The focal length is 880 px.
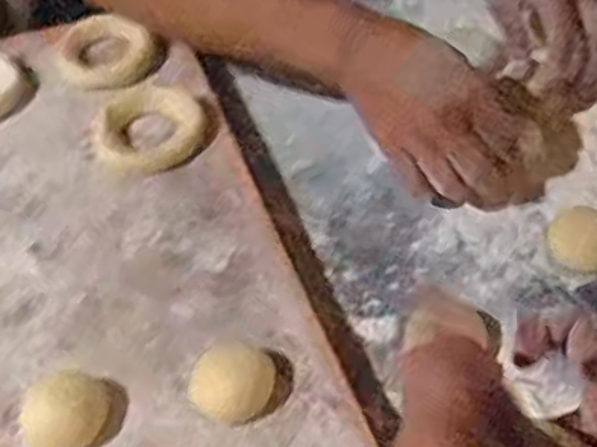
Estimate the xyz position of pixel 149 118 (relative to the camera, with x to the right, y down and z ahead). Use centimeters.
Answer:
(-10.6, -7.5, 65.1)

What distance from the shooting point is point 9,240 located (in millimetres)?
608

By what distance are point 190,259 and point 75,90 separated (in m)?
0.187

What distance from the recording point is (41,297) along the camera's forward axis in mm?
580

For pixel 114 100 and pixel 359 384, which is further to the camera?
pixel 114 100

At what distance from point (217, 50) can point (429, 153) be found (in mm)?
190

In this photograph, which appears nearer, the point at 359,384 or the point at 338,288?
the point at 359,384

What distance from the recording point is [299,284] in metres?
0.576

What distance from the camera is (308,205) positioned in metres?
0.651

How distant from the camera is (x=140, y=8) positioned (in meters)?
0.676

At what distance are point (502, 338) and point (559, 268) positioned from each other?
6.8 centimetres

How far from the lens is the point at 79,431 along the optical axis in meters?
0.511

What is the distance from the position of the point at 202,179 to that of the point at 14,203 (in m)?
0.128

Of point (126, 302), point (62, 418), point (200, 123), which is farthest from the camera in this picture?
point (200, 123)

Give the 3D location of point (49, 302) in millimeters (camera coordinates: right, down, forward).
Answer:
(-157, 50, 578)

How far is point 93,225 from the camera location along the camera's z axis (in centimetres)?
61.1

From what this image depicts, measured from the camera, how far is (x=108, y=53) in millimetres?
718

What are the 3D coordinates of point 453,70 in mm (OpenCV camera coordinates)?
(105, -104, 589)

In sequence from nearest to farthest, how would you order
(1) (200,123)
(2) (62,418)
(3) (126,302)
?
(2) (62,418) < (3) (126,302) < (1) (200,123)

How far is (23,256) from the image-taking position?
59.9 cm

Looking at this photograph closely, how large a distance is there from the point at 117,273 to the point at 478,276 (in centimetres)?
23.8

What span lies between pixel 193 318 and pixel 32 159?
0.184 metres
